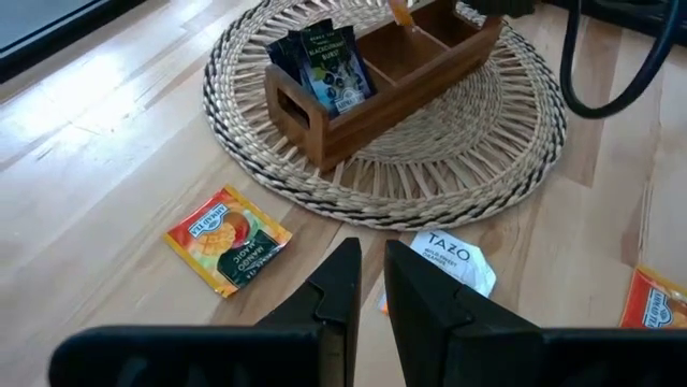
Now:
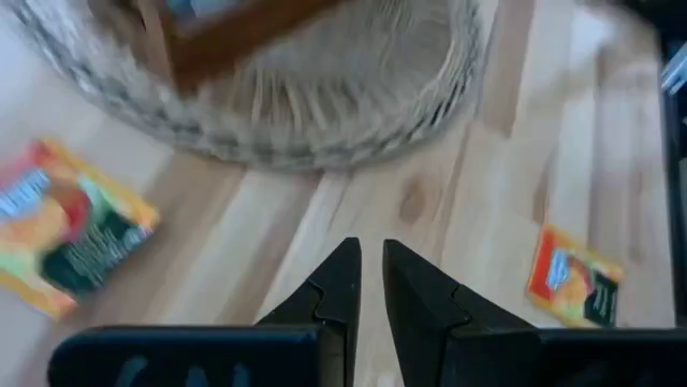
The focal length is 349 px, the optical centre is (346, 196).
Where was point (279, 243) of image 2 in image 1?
hidden
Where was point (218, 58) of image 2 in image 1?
[348, 142]
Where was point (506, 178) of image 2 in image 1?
[601, 234]
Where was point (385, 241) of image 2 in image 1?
moved
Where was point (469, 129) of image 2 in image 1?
[558, 190]
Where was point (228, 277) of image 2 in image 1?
hidden
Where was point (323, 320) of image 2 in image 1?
on the gripper
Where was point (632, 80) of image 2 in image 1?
out of view
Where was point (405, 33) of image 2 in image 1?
[492, 115]
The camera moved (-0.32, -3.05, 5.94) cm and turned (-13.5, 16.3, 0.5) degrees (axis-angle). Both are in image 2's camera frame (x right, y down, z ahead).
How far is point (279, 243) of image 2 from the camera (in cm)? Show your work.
Same point in image 1: hidden, so can't triangulate
Estimated depth: about 20.5 cm
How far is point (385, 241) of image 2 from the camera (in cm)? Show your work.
Same point in image 1: it moved, so can't triangulate
Estimated depth: about 10.9 cm
